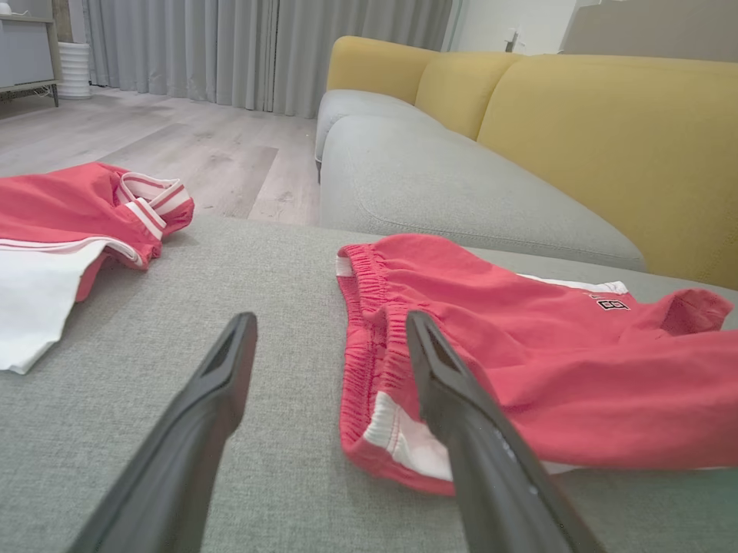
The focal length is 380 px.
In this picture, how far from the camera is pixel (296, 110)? around 11.4 feet
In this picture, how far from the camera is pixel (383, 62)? around 8.5 feet
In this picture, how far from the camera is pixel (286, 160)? around 6.8 feet
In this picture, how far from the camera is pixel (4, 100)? around 7.1 feet
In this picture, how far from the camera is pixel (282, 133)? around 8.8 feet
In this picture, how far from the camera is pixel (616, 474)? around 0.7 feet
